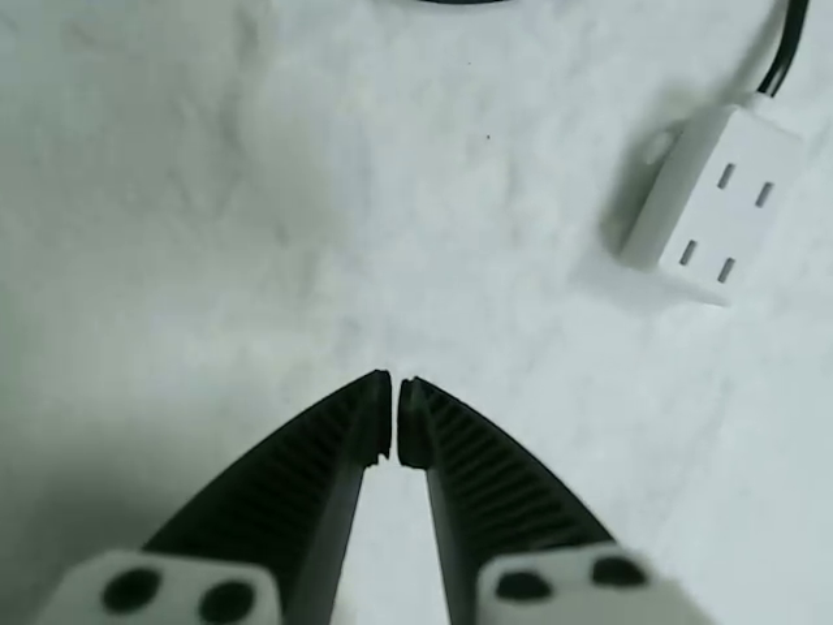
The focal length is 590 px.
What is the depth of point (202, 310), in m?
0.173
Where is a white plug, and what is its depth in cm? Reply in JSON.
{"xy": [733, 166], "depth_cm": 15.5}
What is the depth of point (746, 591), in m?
0.200
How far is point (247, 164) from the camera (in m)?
0.167
